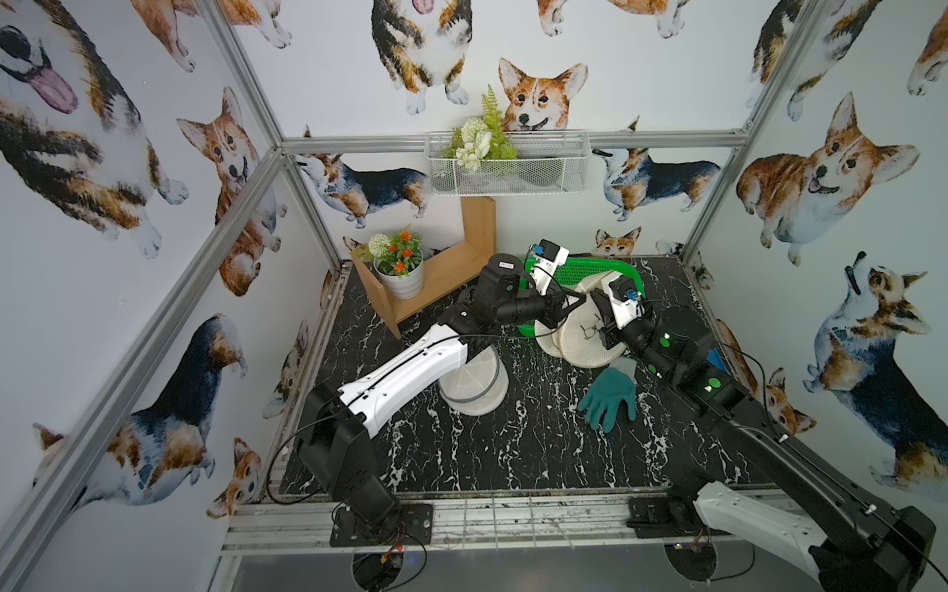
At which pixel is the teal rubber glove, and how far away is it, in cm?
(614, 385), 95.2 cm
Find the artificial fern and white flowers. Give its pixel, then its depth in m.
(477, 140), 0.804 m
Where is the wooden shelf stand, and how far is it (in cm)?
(480, 228), 106.0 cm
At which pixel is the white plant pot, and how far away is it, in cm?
(408, 286), 99.1 cm
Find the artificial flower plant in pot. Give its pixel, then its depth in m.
(398, 259), 0.942 m
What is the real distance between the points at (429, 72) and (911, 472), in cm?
117.8
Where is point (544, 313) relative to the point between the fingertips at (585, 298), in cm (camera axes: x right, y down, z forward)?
-8.4, 2.5, -5.6
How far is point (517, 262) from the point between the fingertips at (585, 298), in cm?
18.6
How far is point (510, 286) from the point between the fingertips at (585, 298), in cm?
19.6
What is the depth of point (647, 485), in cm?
80.6
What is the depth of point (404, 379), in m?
0.485
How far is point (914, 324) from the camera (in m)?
0.601
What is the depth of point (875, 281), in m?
0.665
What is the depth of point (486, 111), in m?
0.773
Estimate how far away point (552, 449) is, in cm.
85.4
